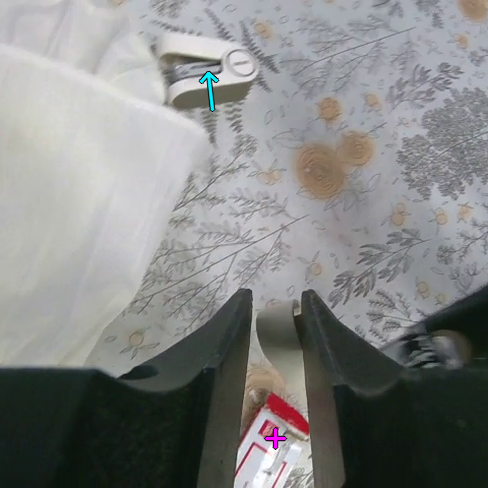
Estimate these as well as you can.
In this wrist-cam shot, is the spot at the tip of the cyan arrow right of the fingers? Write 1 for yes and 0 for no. 0
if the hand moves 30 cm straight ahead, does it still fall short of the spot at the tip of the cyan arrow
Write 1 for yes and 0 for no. 0
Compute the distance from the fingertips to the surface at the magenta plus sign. 13.7 cm.
